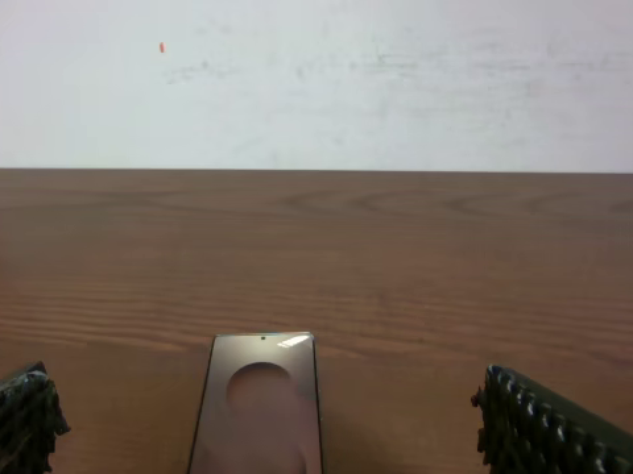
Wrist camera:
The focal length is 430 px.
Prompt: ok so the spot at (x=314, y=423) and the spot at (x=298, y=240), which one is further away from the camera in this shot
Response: The spot at (x=298, y=240).

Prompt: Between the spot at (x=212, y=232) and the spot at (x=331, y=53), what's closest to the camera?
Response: The spot at (x=212, y=232).

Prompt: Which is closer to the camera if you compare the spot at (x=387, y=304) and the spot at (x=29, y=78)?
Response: The spot at (x=387, y=304).

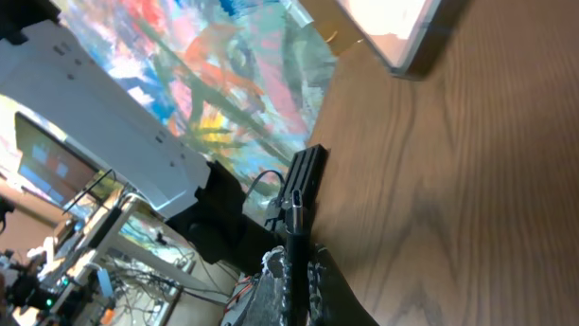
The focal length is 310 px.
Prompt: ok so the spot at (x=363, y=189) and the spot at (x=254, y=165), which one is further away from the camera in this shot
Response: The spot at (x=254, y=165).

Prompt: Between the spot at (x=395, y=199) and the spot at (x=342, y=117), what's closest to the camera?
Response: The spot at (x=395, y=199).

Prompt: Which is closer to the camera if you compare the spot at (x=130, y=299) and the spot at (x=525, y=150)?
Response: The spot at (x=525, y=150).

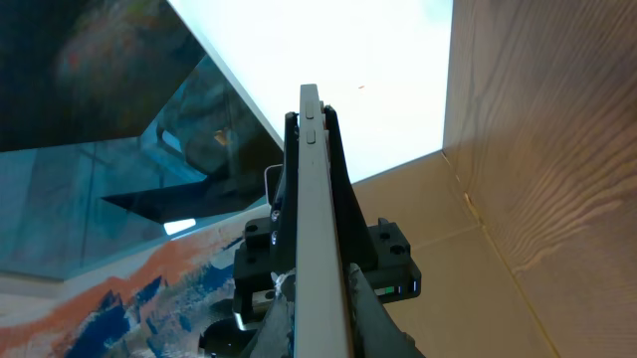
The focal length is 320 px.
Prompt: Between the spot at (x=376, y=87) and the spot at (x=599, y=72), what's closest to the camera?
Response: The spot at (x=599, y=72).

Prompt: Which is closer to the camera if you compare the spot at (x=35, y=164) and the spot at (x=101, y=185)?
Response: The spot at (x=35, y=164).

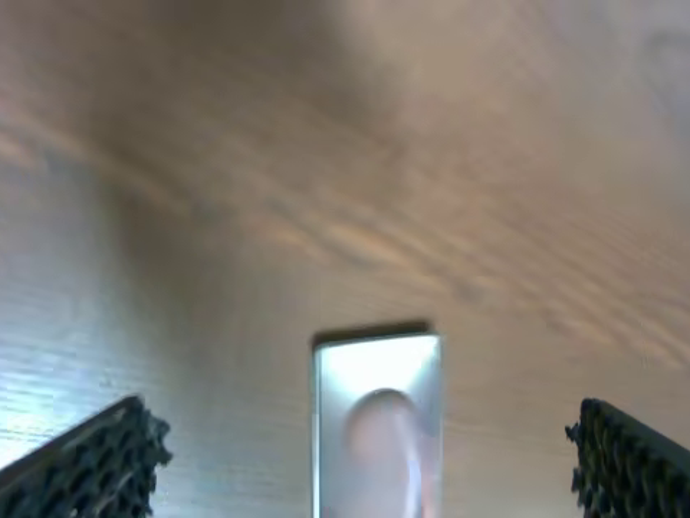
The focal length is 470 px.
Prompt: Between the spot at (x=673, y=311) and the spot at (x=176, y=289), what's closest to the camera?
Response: The spot at (x=176, y=289).

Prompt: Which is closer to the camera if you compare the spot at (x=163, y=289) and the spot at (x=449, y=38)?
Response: The spot at (x=163, y=289).

